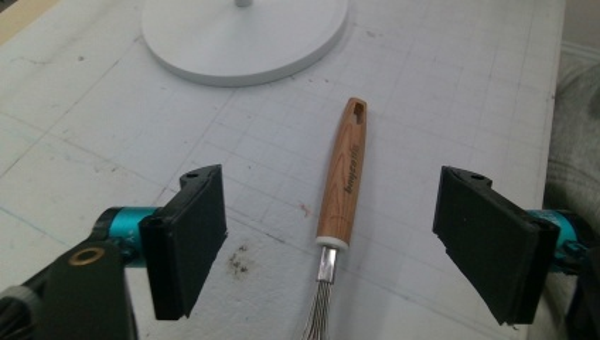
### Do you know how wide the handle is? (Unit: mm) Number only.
21

